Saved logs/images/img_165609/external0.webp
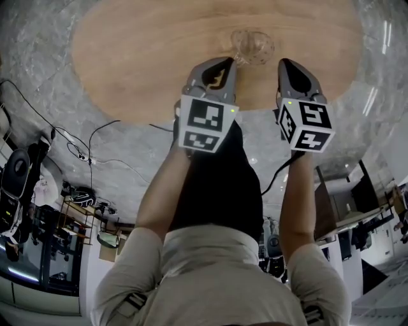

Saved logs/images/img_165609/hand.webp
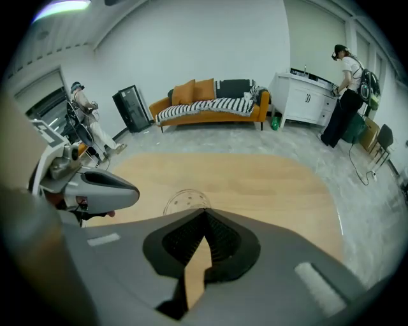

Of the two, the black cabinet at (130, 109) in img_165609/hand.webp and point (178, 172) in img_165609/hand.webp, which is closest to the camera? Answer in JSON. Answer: {"answer": "point (178, 172) in img_165609/hand.webp"}
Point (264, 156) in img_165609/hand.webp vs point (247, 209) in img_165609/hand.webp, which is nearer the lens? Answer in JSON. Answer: {"answer": "point (247, 209) in img_165609/hand.webp"}
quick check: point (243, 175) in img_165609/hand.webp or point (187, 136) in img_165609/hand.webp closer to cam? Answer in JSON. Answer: {"answer": "point (243, 175) in img_165609/hand.webp"}
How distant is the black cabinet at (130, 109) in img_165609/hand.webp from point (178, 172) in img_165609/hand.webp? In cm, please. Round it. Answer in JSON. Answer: {"answer_cm": 243}
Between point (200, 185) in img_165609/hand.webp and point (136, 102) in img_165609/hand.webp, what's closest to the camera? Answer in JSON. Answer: {"answer": "point (200, 185) in img_165609/hand.webp"}
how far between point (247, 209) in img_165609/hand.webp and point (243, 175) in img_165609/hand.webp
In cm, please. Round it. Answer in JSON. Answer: {"answer_cm": 11}
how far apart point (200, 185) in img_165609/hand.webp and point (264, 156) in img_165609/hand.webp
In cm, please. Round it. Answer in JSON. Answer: {"answer_cm": 25}
